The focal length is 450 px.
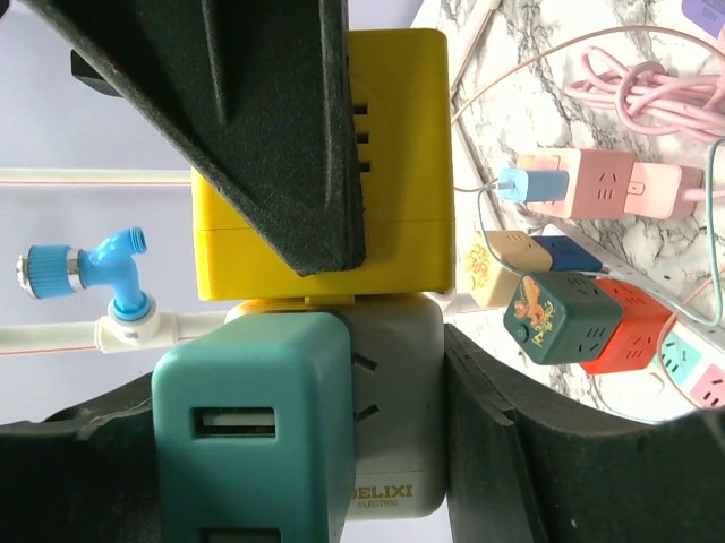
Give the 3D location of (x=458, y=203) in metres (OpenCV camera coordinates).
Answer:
(0.149, -0.119, 0.715)

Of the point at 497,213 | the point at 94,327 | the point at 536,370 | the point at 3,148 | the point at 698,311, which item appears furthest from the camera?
the point at 3,148

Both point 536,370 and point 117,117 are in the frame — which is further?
point 117,117

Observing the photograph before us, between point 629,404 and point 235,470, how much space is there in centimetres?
46.5

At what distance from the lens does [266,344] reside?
68 mm

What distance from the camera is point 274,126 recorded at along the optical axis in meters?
0.085

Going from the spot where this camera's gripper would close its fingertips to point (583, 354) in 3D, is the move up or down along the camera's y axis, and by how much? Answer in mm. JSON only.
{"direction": "down", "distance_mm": 41}

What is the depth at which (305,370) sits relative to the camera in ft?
0.219

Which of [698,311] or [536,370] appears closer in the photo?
[698,311]

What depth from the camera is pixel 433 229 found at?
97mm

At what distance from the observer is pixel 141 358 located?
0.675 metres

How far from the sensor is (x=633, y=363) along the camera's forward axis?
1.198 feet

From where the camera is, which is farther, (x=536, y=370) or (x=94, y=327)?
(x=536, y=370)

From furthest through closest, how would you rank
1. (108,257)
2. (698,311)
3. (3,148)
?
(3,148)
(698,311)
(108,257)

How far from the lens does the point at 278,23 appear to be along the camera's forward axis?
8.1cm

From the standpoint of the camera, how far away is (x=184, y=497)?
2.62 inches

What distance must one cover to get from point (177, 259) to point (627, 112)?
2.109ft

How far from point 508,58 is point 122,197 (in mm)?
622

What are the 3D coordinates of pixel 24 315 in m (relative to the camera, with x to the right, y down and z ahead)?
(-0.498, 0.056, 0.640)

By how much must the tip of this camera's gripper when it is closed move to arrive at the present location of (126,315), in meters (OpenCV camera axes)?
(-0.193, 0.013, 0.218)

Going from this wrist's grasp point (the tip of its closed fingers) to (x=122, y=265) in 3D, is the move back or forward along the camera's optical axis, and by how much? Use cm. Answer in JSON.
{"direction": "forward", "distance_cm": 17.8}

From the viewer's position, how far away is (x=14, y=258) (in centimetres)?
65.3

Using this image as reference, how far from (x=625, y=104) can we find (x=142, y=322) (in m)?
0.449

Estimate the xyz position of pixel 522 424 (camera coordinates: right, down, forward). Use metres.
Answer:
(0.024, 0.023, 0.068)

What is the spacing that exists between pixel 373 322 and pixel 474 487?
1.63 inches

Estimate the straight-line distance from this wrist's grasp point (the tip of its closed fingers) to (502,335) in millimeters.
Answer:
515

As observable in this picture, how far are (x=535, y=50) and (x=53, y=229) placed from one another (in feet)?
2.397
